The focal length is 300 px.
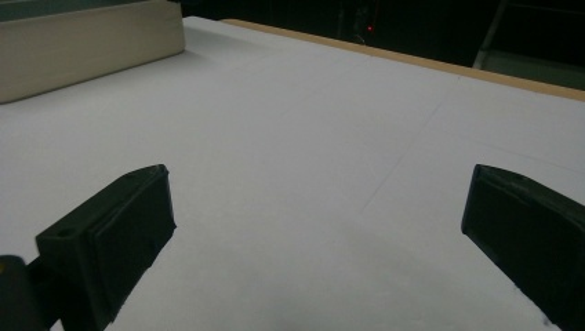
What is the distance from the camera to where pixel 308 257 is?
16.8cm

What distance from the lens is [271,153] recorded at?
9.52 inches

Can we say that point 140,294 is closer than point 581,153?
Yes

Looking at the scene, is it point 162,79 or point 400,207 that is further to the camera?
point 162,79

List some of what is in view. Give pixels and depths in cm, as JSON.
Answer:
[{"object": "cream basket wall", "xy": [83, 42], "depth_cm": 33.0}]

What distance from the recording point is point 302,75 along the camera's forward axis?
370mm

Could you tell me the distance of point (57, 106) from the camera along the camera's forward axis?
0.991 feet

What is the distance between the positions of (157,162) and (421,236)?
195 millimetres

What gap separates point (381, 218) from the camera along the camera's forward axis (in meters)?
0.191

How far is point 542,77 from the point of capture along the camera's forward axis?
1339mm

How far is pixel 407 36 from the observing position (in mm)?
1608

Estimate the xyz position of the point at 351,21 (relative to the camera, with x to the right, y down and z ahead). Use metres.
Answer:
(0.356, -0.866, 1.798)

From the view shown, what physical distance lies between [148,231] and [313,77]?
320 mm

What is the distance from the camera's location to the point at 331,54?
0.430 metres

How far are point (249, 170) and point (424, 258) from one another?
0.131 m

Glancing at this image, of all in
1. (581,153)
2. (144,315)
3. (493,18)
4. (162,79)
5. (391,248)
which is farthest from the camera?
(493,18)

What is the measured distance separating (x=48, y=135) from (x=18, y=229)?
0.372 feet

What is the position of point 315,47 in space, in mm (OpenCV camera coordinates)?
(35, -179, 456)
